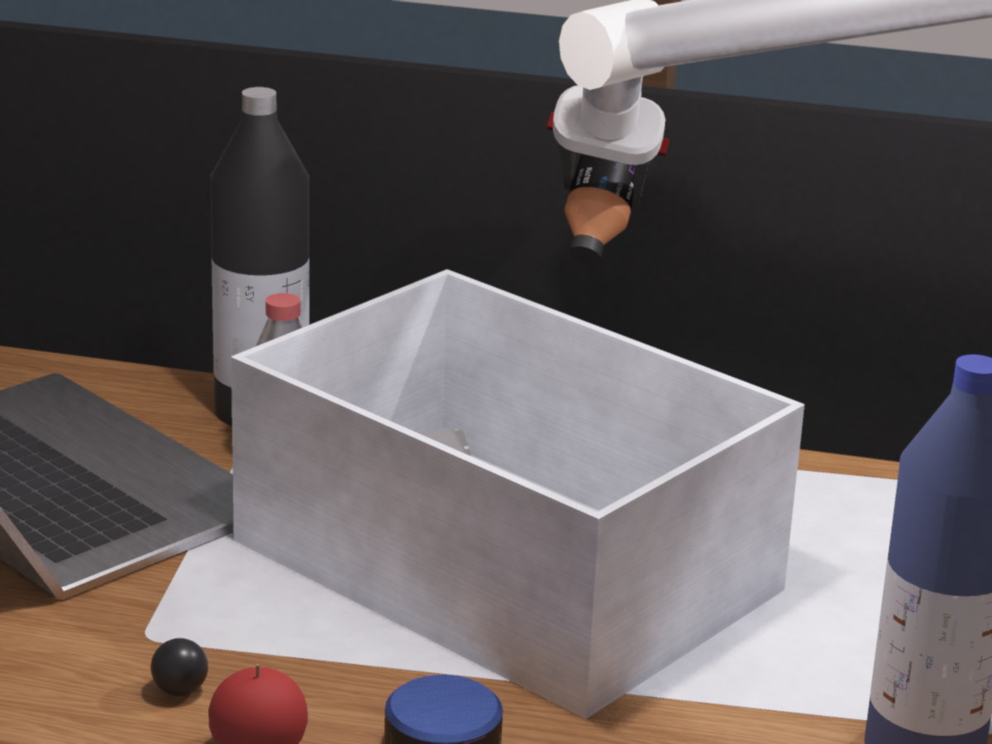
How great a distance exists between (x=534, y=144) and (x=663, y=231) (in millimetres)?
157

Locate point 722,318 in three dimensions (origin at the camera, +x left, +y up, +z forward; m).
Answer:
(-0.230, 0.054, 2.301)

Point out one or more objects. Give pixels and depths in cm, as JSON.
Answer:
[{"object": "ball", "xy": [179, 666], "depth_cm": 166.4}]

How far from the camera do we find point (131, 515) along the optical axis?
1907 mm

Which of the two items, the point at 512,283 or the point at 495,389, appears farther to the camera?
the point at 512,283

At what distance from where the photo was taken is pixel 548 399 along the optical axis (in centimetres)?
196.3

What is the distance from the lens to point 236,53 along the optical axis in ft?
7.524

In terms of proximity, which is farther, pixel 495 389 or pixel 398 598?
pixel 495 389

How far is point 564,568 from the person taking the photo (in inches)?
64.79

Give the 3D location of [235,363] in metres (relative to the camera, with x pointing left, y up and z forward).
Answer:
(0.210, 0.007, 1.826)

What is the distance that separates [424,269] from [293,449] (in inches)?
22.47

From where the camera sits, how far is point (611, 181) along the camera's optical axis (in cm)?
211.5

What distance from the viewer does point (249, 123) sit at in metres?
1.988

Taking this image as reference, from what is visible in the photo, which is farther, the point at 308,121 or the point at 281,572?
the point at 308,121

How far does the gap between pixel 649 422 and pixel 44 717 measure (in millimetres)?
558

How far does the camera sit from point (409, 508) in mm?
1739

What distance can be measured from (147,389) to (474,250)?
383mm

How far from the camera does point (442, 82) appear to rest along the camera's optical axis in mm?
2259
